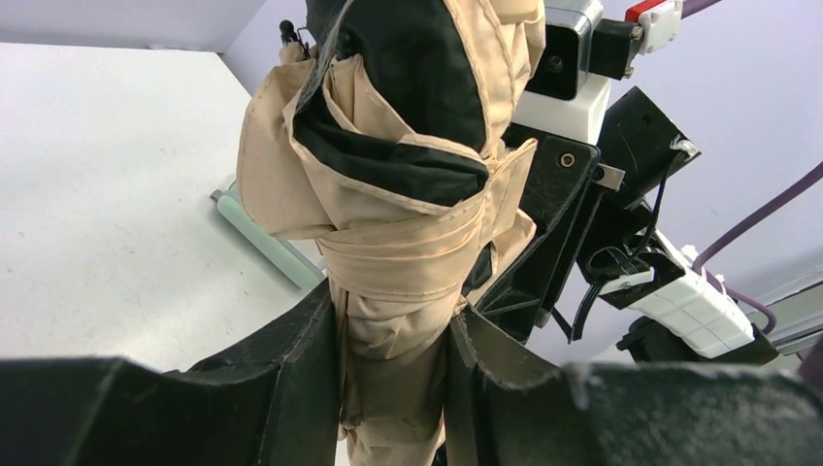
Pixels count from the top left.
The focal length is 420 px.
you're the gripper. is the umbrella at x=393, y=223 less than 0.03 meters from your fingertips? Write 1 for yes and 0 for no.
0
